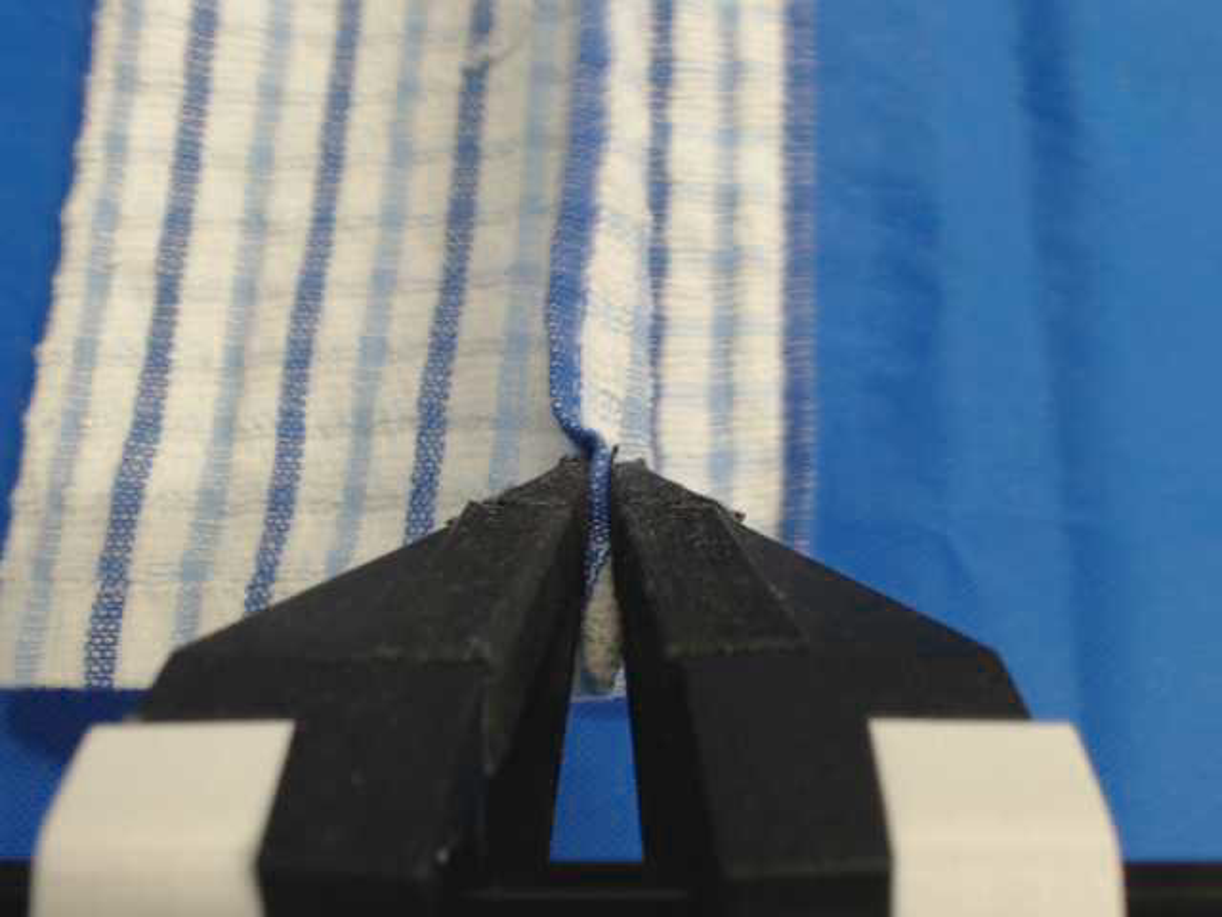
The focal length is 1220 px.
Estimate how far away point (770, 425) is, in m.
0.214
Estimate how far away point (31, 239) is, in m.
0.215
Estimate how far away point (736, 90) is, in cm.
22.9
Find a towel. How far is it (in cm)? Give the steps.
Position in the image: (401, 253)
Edges: (41, 344), (810, 344)
Apparent span = 810 − 41 = 769 px
Real span ≈ 13.5 cm
Distance from the camera = focal length × real span / apparent span = 1220 × 13.5 / 769 = 21.4 cm
